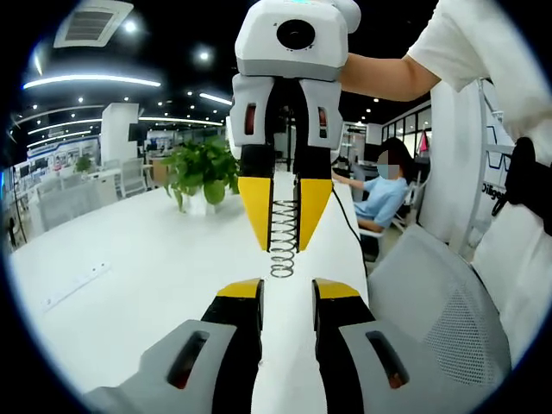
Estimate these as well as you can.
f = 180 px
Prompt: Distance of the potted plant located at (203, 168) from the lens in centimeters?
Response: 56

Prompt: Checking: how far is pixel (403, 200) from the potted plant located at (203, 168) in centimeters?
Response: 101

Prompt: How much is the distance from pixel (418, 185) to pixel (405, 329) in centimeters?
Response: 280

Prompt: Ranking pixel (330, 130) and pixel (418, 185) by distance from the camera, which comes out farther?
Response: pixel (418, 185)

